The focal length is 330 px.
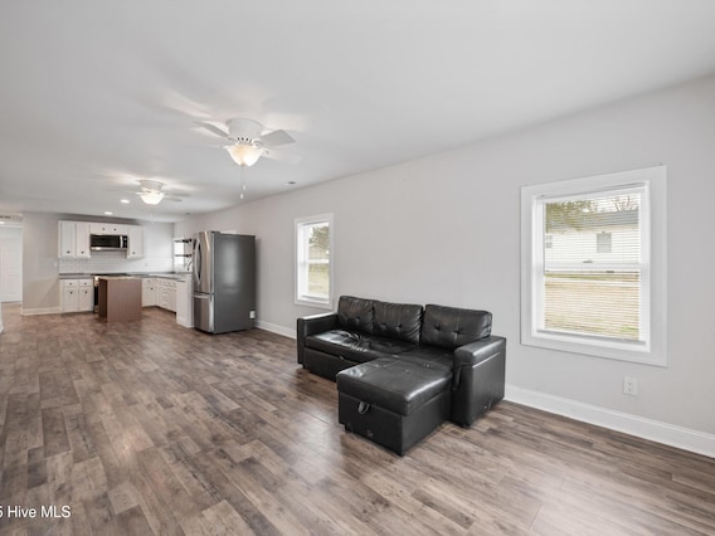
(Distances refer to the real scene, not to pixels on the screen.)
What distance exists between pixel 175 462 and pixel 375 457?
52.2 inches

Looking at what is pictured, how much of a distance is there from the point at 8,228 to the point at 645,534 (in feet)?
49.5

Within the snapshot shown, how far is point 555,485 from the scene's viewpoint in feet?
6.42

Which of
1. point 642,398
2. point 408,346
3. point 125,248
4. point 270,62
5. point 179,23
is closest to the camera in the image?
point 179,23

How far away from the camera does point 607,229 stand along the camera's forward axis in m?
2.72

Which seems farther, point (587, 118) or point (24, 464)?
point (587, 118)

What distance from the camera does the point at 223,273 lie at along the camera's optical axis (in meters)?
6.06

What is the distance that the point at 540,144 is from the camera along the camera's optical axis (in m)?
2.96

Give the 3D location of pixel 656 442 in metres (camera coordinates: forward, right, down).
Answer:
(2.40, 2.21, 1.29)

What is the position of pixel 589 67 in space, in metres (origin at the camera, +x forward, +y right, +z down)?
(2.11, 1.51, -1.30)

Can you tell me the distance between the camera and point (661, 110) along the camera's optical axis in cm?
239

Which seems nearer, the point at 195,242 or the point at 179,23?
the point at 179,23

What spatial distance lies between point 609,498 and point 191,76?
364cm

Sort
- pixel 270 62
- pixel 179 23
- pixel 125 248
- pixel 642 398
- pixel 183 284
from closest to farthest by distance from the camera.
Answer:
pixel 179 23 → pixel 270 62 → pixel 642 398 → pixel 183 284 → pixel 125 248

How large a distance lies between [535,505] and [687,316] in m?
1.75

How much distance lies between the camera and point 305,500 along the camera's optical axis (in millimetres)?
1825

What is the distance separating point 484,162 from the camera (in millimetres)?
3318

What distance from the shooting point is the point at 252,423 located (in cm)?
270

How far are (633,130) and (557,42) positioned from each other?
3.90 ft

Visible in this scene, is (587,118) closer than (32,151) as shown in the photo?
Yes

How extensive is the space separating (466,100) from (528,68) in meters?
0.49

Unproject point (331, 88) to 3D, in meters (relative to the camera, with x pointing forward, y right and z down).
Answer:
(2.36, -0.19, -1.30)

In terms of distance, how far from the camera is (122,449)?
2.30m
